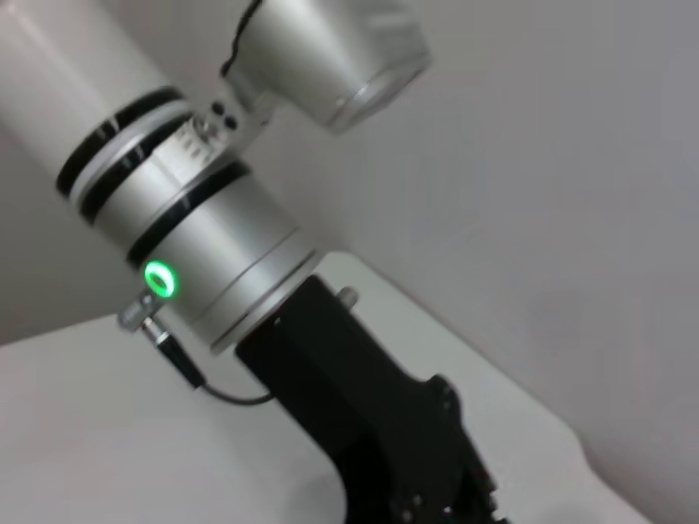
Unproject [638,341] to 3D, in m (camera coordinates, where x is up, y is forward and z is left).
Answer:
(-0.055, 0.471, -0.199)

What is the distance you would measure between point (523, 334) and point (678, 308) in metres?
0.160

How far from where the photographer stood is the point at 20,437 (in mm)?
554

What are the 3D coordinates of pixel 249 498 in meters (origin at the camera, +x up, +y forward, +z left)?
(-0.174, 0.493, 0.079)

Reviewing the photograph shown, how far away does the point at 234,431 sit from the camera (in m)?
0.554

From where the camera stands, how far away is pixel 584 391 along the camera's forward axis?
21.05 inches

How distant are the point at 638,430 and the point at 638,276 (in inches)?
4.91

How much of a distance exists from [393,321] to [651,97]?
1.159 feet

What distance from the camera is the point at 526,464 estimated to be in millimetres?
512

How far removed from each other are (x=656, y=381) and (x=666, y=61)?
218 millimetres

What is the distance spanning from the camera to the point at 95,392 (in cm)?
60.3

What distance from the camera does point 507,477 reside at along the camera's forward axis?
19.76 inches

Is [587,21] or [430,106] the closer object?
[587,21]

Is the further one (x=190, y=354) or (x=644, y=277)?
(x=190, y=354)

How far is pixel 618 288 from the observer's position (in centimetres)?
47.1

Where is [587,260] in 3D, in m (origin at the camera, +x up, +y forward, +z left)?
(0.002, 0.489, -0.169)

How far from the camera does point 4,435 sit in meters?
0.556

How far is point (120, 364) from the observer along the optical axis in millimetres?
638

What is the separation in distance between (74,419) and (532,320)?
40.0cm

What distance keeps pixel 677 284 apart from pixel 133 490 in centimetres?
41.3
